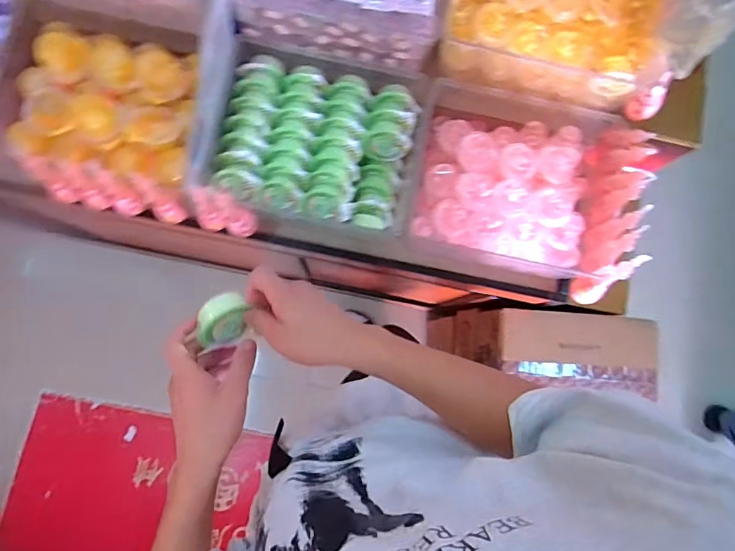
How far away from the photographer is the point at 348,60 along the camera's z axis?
71.0 centimetres

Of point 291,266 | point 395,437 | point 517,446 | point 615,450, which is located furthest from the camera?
point 291,266

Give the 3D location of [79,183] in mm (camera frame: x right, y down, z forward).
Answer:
(-392, -126, 642)

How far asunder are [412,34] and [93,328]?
1.58 metres

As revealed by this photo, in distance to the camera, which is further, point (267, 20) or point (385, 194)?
point (385, 194)

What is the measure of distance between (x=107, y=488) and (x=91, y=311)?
632 millimetres

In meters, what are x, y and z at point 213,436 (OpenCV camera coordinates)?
(-0.142, 0.149, 0.437)

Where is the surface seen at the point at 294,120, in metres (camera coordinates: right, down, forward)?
(-0.112, -0.236, 0.719)

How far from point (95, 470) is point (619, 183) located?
150.9cm

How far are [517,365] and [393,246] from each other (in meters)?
0.33

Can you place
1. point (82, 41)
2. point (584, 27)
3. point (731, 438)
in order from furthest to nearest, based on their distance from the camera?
point (731, 438) → point (82, 41) → point (584, 27)

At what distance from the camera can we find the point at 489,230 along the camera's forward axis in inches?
28.18

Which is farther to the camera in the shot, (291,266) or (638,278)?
(638,278)

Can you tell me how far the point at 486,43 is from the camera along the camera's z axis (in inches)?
25.57

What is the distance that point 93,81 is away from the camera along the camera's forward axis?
2.258 ft

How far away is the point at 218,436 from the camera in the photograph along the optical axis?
1.437ft

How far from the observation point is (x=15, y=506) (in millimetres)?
1322

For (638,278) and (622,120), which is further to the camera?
(638,278)

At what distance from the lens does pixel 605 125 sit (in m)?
0.75

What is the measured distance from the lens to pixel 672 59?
595 mm

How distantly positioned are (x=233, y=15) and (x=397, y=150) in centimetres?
29.2

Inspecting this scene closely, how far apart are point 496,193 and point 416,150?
0.483 ft

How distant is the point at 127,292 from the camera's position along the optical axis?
1707mm
